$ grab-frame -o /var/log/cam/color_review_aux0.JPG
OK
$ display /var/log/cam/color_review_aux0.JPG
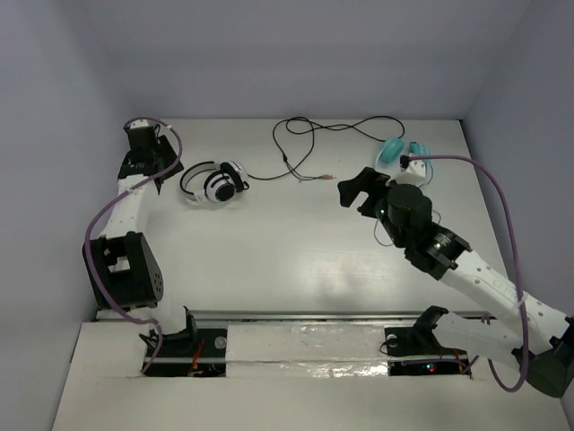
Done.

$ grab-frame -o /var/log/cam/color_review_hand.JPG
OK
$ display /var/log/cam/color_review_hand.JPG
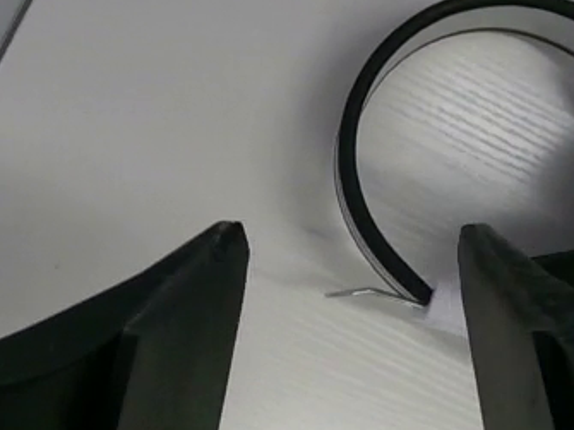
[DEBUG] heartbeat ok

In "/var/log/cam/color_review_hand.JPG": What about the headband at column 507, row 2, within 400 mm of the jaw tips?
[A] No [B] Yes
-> [B]
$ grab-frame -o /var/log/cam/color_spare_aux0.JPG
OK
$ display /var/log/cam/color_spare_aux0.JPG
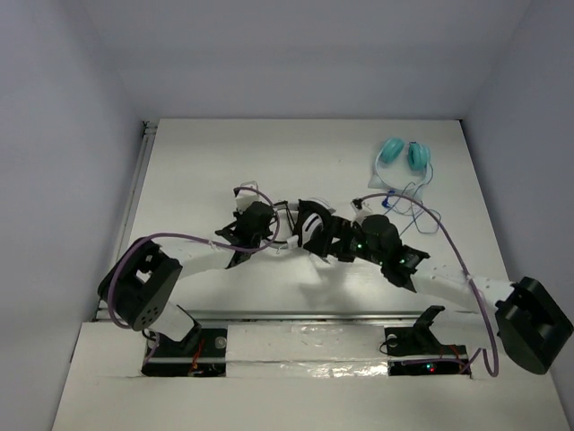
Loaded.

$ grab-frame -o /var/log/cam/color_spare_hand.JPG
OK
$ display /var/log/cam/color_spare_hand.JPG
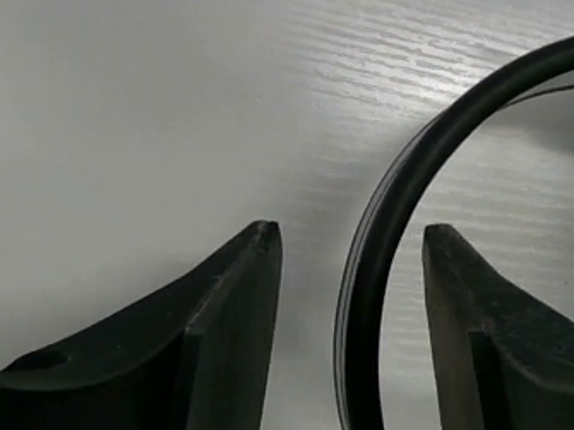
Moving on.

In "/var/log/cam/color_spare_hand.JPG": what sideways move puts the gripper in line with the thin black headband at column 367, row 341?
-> Right 4 mm
